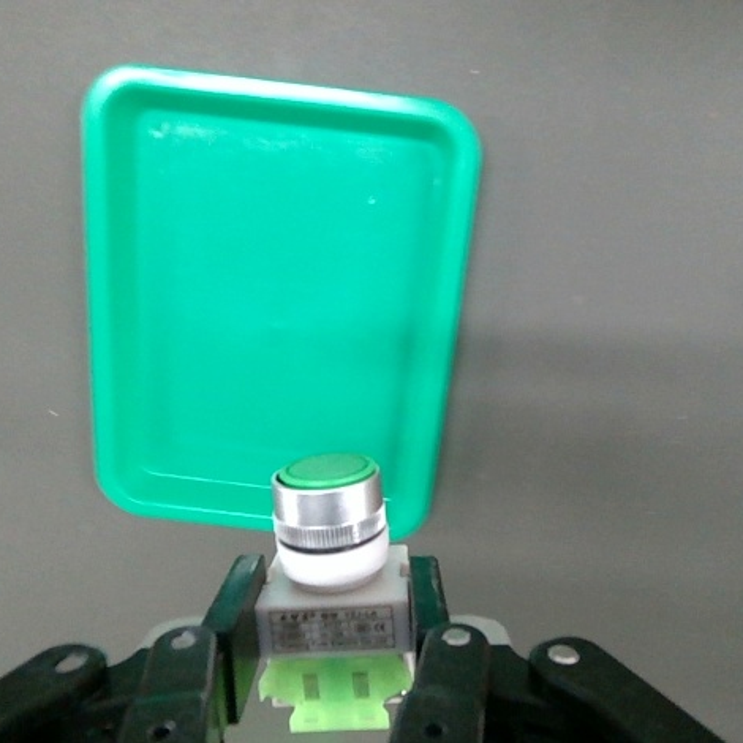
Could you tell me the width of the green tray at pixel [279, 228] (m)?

0.266m

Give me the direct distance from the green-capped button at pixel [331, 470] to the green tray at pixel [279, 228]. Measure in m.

0.330m

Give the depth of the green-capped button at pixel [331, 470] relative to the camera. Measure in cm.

15.2cm

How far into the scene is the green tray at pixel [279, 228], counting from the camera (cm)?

44.6cm

